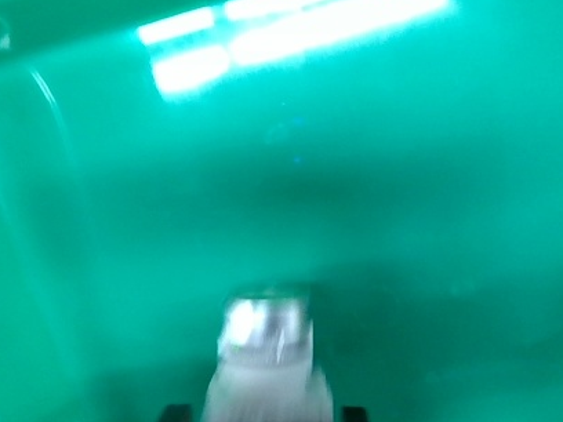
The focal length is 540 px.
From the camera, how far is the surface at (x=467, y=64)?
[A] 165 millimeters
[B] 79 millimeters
[A]
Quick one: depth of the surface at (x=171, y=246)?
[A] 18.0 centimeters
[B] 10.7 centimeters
[A]
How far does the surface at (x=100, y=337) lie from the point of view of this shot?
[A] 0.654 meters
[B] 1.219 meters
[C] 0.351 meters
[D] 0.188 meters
[D]
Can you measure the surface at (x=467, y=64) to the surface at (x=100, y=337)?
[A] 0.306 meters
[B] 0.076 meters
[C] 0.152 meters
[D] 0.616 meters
[C]
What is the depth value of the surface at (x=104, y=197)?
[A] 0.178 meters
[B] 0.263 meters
[A]
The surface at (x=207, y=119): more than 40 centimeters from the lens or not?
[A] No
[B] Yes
[A]
